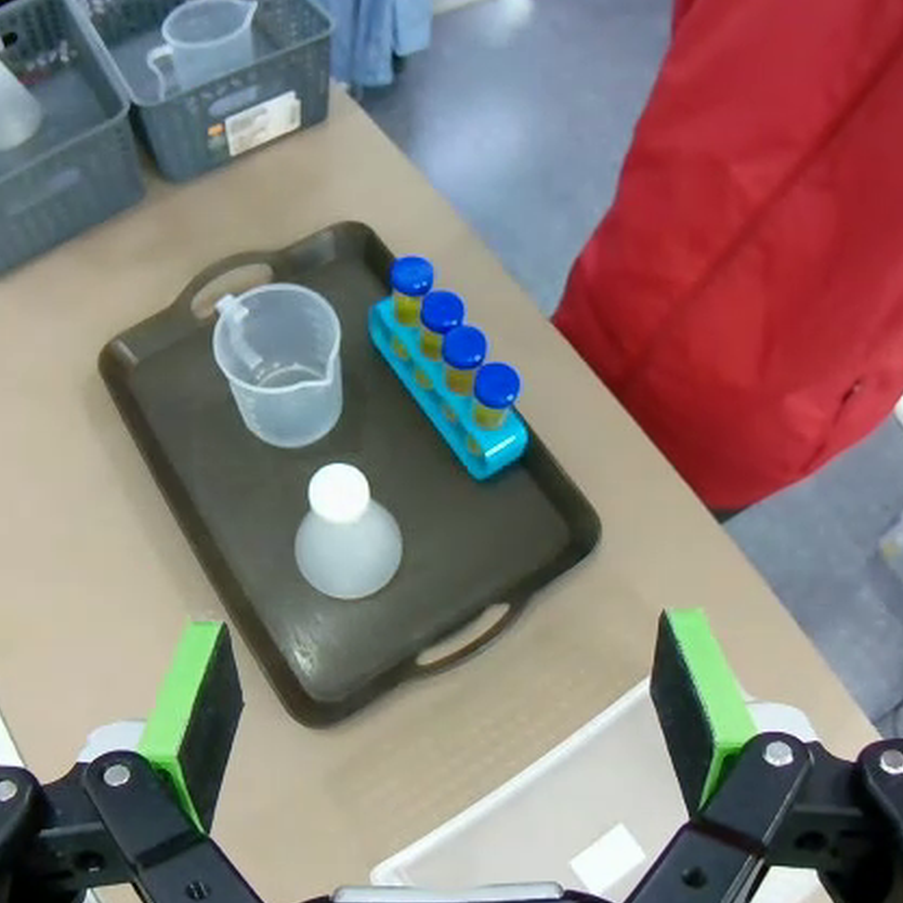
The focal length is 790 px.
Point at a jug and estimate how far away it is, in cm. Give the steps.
Location: (278, 364)
Edge pixels: (275, 282), (280, 447)
Span in pixels = √((280 - 275)² + (447 - 282)²) = 165 px
True span ≈ 13.7 cm
Distance = focal length · true span / span in pixels = 790 · 13.7 / 165 = 65.6 cm
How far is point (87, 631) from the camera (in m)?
0.581
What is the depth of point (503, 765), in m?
0.554
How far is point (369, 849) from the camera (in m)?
0.521
